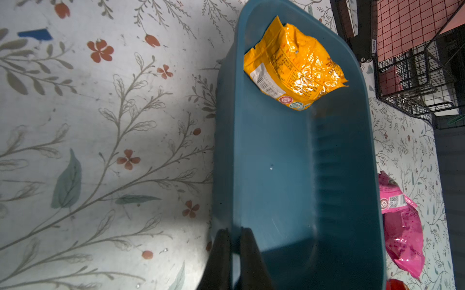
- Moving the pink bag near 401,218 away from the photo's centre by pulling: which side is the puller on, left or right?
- right
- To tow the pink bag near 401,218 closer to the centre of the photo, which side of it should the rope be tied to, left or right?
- left
